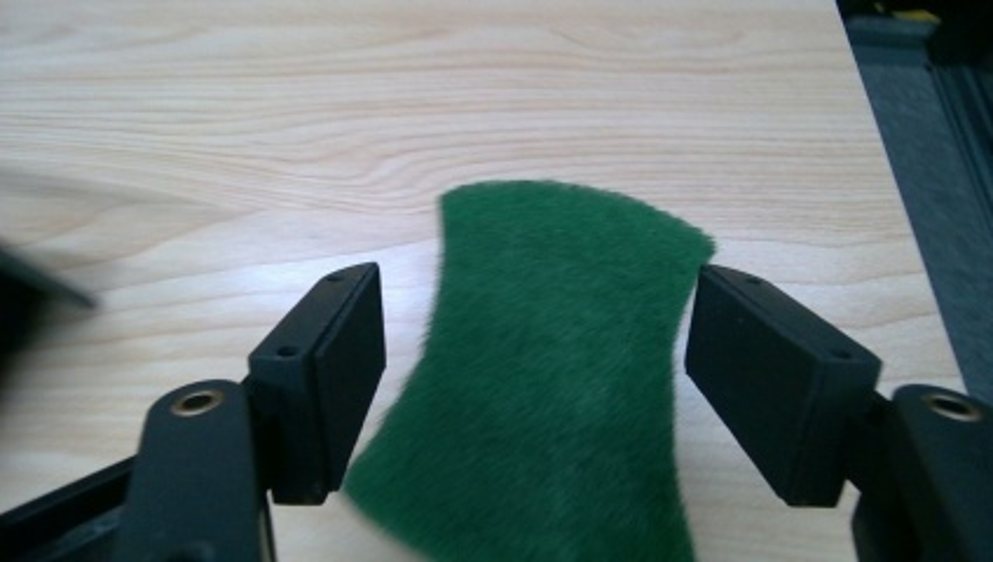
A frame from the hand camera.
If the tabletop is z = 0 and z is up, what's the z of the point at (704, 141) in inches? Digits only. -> 0.0
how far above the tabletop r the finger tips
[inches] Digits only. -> 1.5
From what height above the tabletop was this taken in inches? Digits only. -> 5.6
